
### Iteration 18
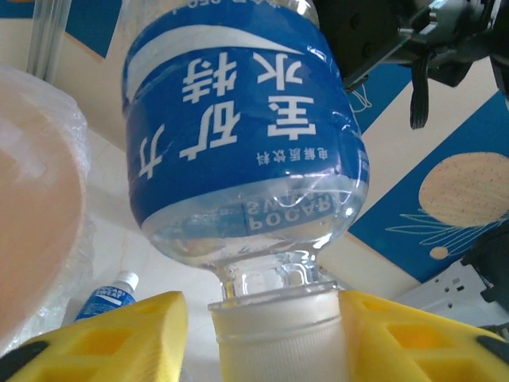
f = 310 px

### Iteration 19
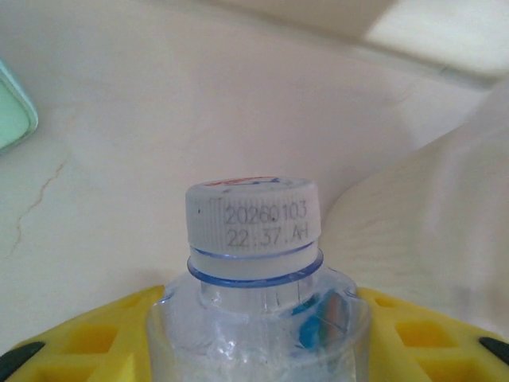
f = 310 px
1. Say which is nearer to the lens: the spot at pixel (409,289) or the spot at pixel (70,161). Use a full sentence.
Of the spot at pixel (409,289) and the spot at pixel (70,161), the shallower in depth is the spot at pixel (409,289).
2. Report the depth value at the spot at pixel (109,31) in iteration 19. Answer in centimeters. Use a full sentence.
The distance from the camera to the spot at pixel (109,31) in iteration 19 is 36.1 cm.
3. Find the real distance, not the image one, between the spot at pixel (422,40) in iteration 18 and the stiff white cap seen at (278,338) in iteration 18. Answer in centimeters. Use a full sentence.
The segment joining the spot at pixel (422,40) in iteration 18 and the stiff white cap seen at (278,338) in iteration 18 has a length of 15.2 cm.
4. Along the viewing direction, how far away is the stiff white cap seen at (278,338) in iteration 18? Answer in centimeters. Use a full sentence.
Judging by eye, the stiff white cap seen at (278,338) in iteration 18 is 7.5 cm from the camera.
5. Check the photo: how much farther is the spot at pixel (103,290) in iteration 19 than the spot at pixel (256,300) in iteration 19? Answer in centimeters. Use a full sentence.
The range offset of the spot at pixel (103,290) in iteration 19 beyond the spot at pixel (256,300) in iteration 19 is 21.8 cm.
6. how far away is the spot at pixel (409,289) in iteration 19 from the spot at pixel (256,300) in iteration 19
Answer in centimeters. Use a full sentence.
The direct distance between the spot at pixel (256,300) in iteration 19 and the spot at pixel (409,289) in iteration 19 works out to 18.7 cm.
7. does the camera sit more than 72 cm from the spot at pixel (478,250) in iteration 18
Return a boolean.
False
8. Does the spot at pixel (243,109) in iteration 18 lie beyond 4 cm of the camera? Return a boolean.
True
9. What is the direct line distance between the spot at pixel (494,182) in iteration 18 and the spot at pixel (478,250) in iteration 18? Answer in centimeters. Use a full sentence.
Measured point to point, the spot at pixel (494,182) in iteration 18 and the spot at pixel (478,250) in iteration 18 are 26.0 cm apart.
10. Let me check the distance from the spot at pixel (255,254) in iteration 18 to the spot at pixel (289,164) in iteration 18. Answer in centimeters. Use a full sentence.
The distance of the spot at pixel (255,254) in iteration 18 from the spot at pixel (289,164) in iteration 18 is about 2.5 cm.
